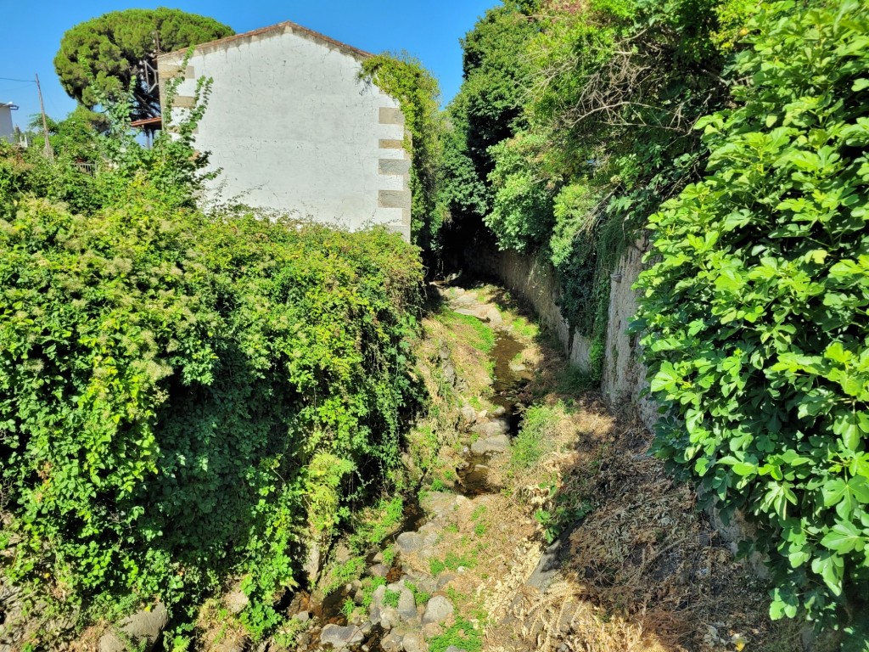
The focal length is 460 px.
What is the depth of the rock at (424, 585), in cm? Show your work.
Edges: (408, 578), (436, 590)
Actual size ≈ 39.1 cm
Size in the image = √((436 - 408)² + (590 - 578)²) = 30 px
Distance = focal length · actual size / size in the image = 460 · 39.1 / 30 = 599.5 cm
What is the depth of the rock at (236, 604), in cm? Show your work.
Edges: (223, 602), (248, 602)
Actual size ≈ 26.0 cm
Size in the image = 248 - 223 = 25 px
Distance = focal length · actual size / size in the image = 460 · 26.0 / 25 = 478.4 cm
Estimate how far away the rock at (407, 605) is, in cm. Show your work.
Edges: (402, 588), (408, 620)
Actual size ≈ 40.8 cm
Size in the image = √((408 - 402)² + (620 - 588)²) = 33 px
Distance = focal length · actual size / size in the image = 460 · 40.8 / 33 = 568.7 cm
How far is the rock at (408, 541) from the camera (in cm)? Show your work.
Edges: (396, 542), (423, 542)
Actual size ≈ 39.3 cm
Size in the image = 423 - 396 = 27 px
Distance = focal length · actual size / size in the image = 460 · 39.3 / 27 = 669.6 cm
